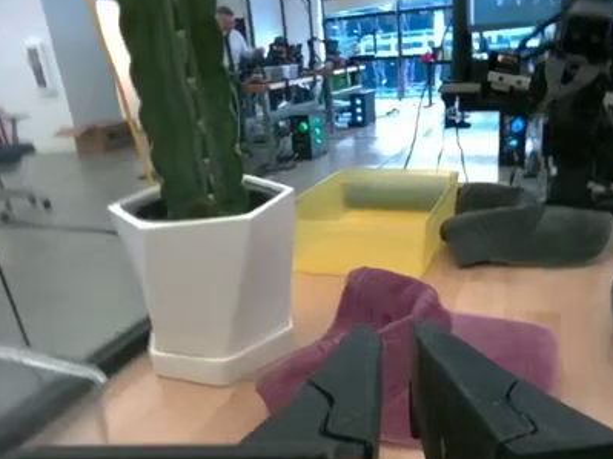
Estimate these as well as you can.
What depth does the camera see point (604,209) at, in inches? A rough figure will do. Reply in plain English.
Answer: From the lens, point (604,209) is about 26 in away.
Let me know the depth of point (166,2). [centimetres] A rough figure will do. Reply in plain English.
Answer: Seen from the camera, point (166,2) lies at a depth of 33 cm.
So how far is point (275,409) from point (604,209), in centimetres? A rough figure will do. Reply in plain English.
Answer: The straight-line distance between point (275,409) and point (604,209) is 56 cm.
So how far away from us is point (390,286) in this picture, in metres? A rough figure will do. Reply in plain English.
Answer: Looking through the camera, point (390,286) is about 0.41 m away.
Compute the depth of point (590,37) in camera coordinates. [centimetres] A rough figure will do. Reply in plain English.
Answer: The distance between the lens and point (590,37) is 49 cm.
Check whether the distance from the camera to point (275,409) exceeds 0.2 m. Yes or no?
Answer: Yes.
